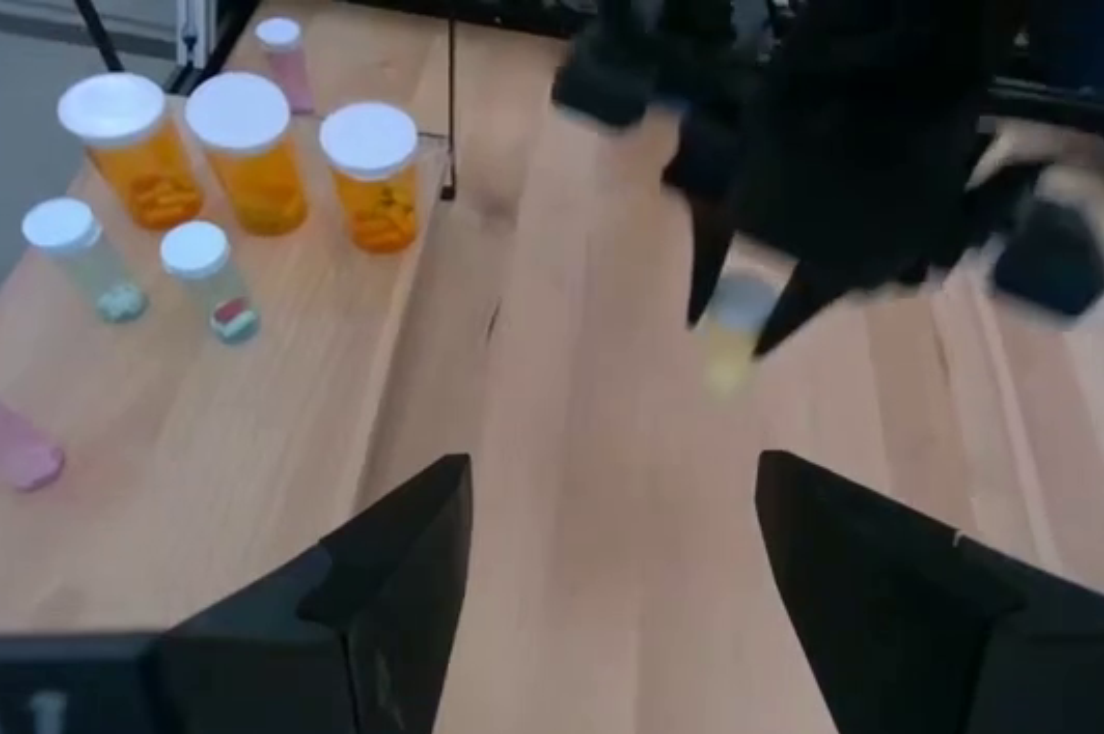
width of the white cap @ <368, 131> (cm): 4.4
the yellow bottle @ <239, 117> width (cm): 4.0
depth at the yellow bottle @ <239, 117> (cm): 31.4
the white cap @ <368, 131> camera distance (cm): 32.1
